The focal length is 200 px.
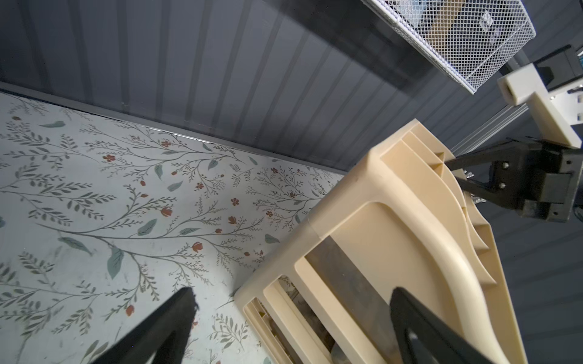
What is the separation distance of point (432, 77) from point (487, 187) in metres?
0.40

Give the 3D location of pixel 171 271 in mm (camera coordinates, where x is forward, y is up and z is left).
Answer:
(283, -116, 166)

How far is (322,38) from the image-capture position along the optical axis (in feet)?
1.31

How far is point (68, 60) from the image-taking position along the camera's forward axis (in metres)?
0.34

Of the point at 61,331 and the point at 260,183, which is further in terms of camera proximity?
the point at 260,183

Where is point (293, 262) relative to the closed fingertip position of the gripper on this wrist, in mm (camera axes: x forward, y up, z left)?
(103, -23, -2)

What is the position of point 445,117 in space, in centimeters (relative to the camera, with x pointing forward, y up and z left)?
(63.2, 18.5, -47.6)

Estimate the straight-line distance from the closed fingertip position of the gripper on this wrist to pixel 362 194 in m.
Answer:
0.08

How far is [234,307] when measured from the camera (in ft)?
0.96

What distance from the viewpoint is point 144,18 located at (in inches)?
12.76

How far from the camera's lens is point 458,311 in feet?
0.41

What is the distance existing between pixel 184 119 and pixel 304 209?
13.17 inches

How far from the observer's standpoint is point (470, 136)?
2.354ft

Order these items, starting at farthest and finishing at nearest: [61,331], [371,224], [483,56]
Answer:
[483,56] > [61,331] > [371,224]

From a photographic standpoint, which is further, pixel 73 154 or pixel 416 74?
pixel 416 74

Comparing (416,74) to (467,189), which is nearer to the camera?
(467,189)

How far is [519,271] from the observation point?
0.59m

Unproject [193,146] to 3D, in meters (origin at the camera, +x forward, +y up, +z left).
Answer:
(0.430, 0.068, 0.206)

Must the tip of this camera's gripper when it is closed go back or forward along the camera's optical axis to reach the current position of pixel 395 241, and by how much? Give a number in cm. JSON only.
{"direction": "forward", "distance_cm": 5.1}

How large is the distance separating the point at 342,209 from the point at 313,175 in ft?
1.42

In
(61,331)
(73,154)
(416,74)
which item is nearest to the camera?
(61,331)

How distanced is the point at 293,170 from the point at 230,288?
317 mm

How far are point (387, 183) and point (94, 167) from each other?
408 mm

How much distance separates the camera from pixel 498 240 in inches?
25.09

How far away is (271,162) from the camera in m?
0.53

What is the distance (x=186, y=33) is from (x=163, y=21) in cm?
3.5

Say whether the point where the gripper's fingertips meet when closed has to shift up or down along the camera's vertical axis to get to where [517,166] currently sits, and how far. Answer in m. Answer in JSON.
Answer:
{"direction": "up", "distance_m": 0.065}
